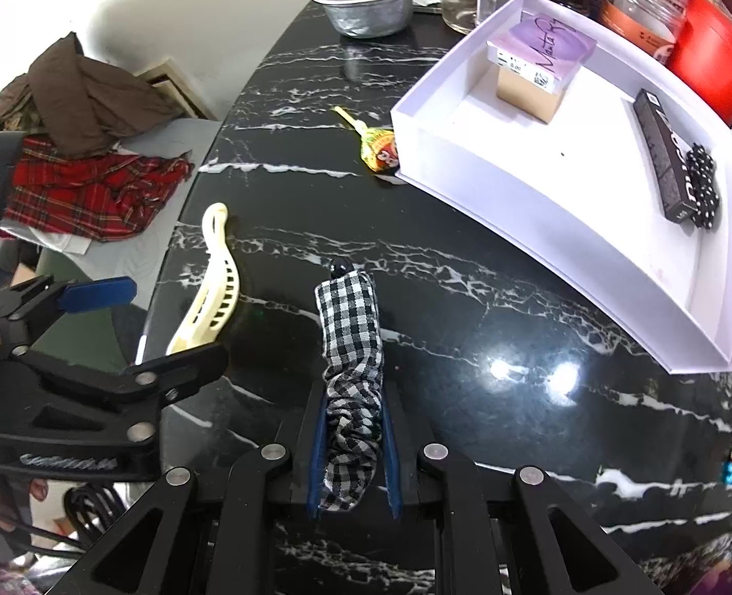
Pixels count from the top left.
what is the distance from camera to the wrapped lollipop located at (373,146) minus the distance to the black-and-white checkered hair clip located at (351,346)
Measure in inches. Digits only.
=> 2.3
what is the distance from camera to the purple-topped carton located at (540,66) minus the distance to the surface at (152,430)
Measure in inches. Digits only.
=> 1.9
How far away does the surface at (205,89) sit from the point where this was shot (inches)? Digits only.
=> 23.6
Am I right that the surface at (241,71) is closer to the camera than the white box located at (540,208), or not?
=> No
Could you estimate how far the surface at (340,176) is from the camera (inches)? Digits only.
=> 7.7
What's farther from the viewpoint: the surface at (151,102) or the surface at (558,207)?
=> surface at (151,102)
Find the distance between the surface at (340,176) and the wrapped lollipop located at (373,146). Measure in inches. Digits only.
=> 1.4
Depth of the surface at (567,400) from the viewer (inches)? Digits only.
=> 5.6
